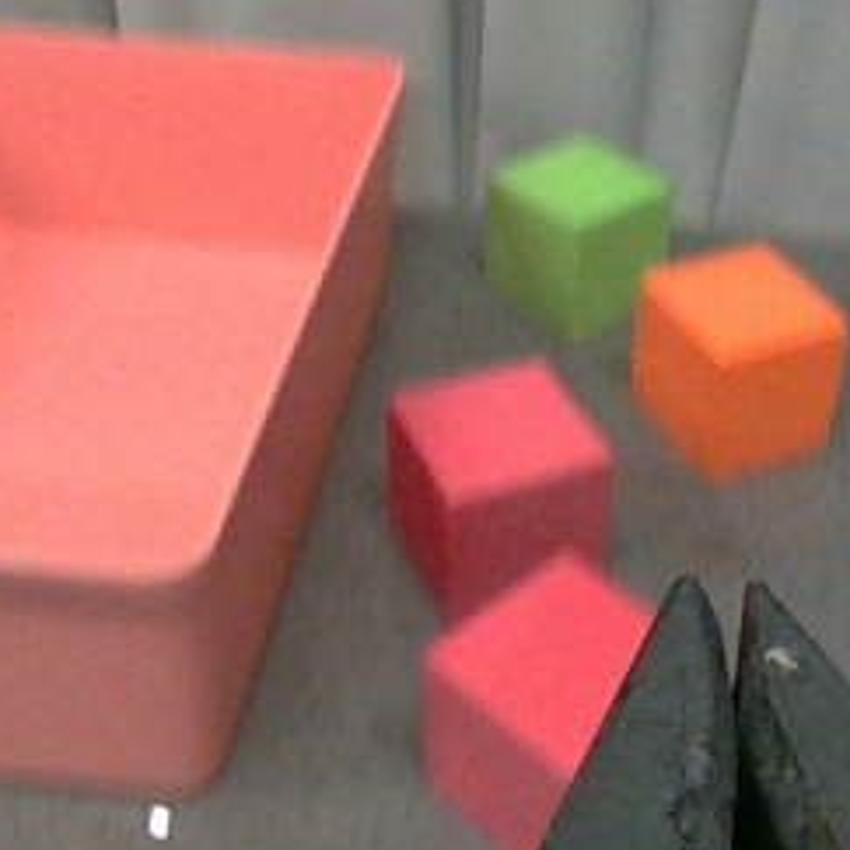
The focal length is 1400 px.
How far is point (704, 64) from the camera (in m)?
0.687
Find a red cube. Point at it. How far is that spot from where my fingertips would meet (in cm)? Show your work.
Where the fingertips would meet: at (713, 610), depth ≈ 10.2 cm
Red cube: at (543, 690), depth ≈ 37.6 cm
Forward = object depth - fingertip depth = 37.6 - 10.2 = 27.4 cm
Right of the fingertips ≈ -1.8 cm
Down from the fingertips ≈ 7.2 cm
Straight-line distance = √(forward² + right² + down²) = √(27.4² + (-1.8)² + 7.2²) = 28.4 cm
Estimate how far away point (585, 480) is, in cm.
45.7
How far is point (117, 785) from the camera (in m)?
0.403
